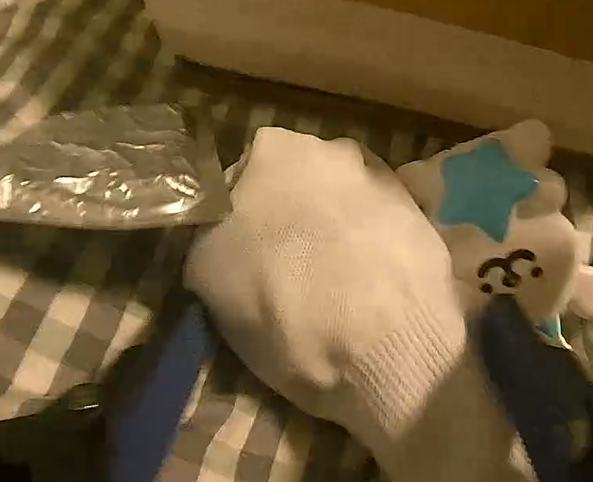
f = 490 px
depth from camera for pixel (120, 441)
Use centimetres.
About 7.2 centimetres
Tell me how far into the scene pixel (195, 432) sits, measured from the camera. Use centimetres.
About 11.7 centimetres
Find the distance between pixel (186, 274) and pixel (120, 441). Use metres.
About 0.053 metres
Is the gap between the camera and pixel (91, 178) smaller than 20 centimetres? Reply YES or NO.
YES
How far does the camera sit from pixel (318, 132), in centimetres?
About 17.9 centimetres
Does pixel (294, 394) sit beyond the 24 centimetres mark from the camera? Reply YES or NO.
NO
